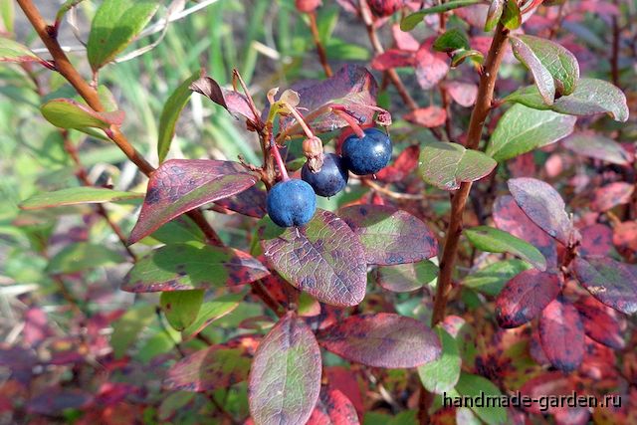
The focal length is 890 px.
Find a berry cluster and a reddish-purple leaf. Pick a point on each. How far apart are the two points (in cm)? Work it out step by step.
Berry cluster: at (327, 177), depth ≈ 14.3 cm
Reddish-purple leaf: at (187, 190), depth ≈ 14.2 cm
Difference in the image plane ≈ 2.2 cm
Depth difference = 14.3 − 14.2 = 0.1 cm
Distance = √(difference in the image plane² + depth difference²) = √(2.2² + 0.1²) = 2.2 cm
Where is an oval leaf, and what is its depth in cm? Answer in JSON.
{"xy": [192, 269], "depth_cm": 16.5}
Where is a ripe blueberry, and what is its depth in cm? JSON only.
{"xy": [367, 151], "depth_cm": 14.4}
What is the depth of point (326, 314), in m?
0.186
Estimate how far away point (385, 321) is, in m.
0.170
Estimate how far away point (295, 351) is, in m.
0.159
